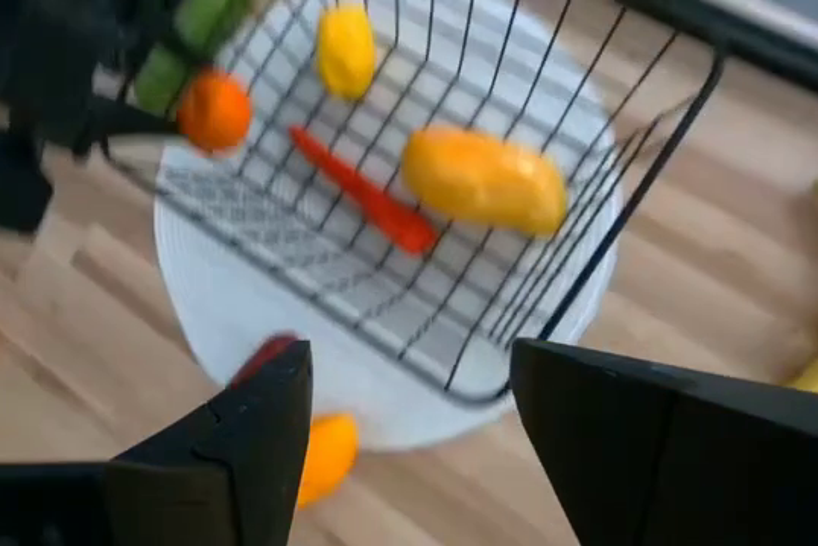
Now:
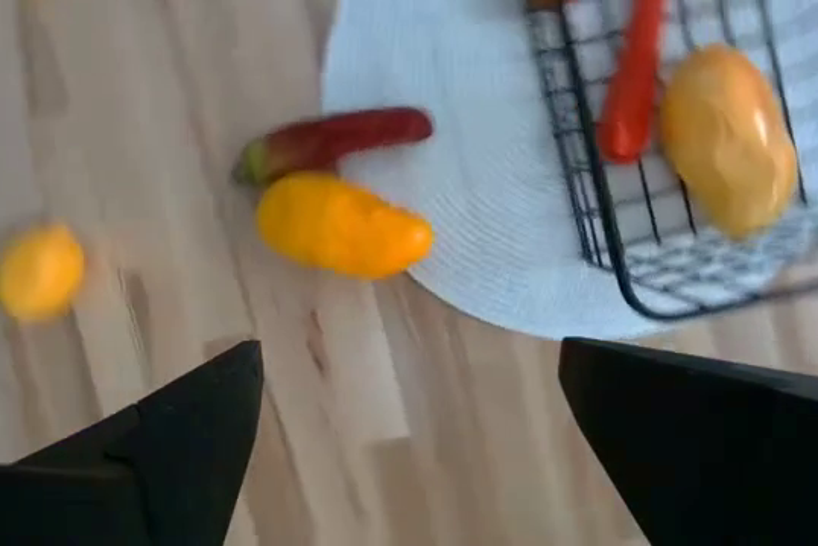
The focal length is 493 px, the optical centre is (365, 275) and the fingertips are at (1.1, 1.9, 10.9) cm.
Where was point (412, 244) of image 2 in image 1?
[341, 436]
